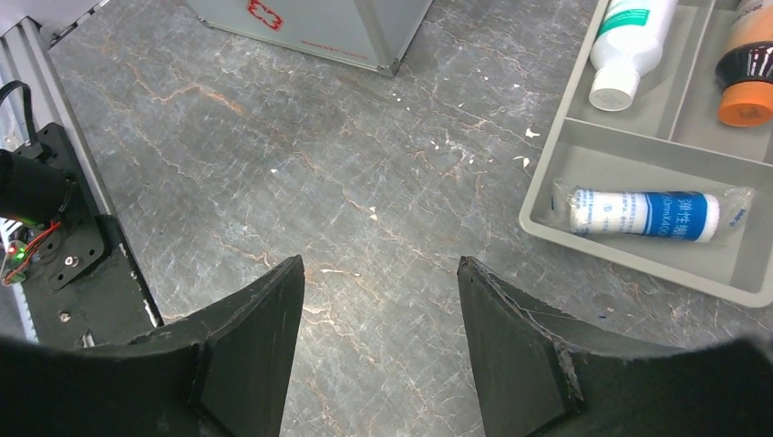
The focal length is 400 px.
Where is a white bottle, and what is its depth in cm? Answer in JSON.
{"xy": [626, 54], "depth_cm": 27.1}
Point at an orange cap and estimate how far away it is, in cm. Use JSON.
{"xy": [747, 97], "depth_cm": 24.9}
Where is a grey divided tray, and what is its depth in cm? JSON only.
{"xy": [658, 146], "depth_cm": 26.2}
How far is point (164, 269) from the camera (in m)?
0.368
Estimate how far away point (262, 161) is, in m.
0.373
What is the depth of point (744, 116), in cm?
25.9
